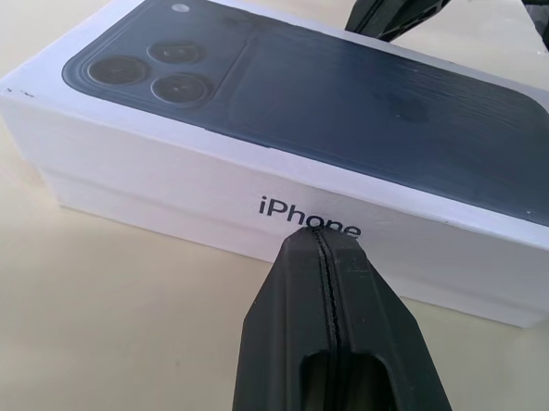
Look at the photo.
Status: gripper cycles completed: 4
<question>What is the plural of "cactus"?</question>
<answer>Cacti or cactuses</answer>
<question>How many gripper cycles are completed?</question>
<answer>4 cycles</answer>
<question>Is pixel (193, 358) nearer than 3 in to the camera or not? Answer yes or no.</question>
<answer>No.</answer>
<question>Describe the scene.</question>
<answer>A white iPhone box with a dark phone pictured on its top lies on a pale, cream-coloured surface. A black gripper finger rises from the bottom of the view in front of the box, and another dark part shows at the top.</answer>
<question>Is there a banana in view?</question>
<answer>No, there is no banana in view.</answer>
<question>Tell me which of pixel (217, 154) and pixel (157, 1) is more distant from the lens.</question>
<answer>Pixel (157, 1).</answer>
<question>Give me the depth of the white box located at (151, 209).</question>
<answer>About 4.5 in.</answer>
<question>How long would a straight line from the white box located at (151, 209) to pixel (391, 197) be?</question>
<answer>About 2.8 in.</answer>
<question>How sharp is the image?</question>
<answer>The image is a little soft and grainy, though the main shapes are clear.</answer>
